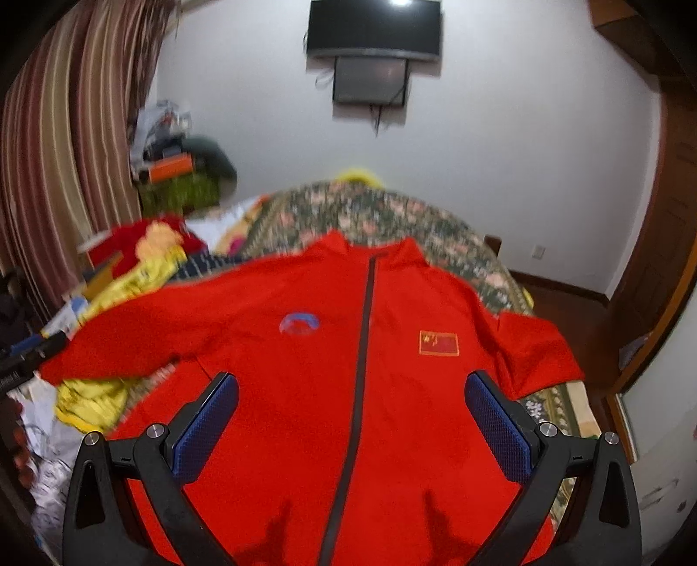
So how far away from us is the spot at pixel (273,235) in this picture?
27.5 inches
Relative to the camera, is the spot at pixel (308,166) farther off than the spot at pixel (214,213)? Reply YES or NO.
YES
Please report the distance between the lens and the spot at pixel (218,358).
13.6 inches
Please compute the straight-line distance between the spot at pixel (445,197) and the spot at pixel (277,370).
57.8 inches
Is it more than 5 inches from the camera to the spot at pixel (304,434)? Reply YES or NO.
YES
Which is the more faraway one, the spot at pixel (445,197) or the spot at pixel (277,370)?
the spot at pixel (445,197)
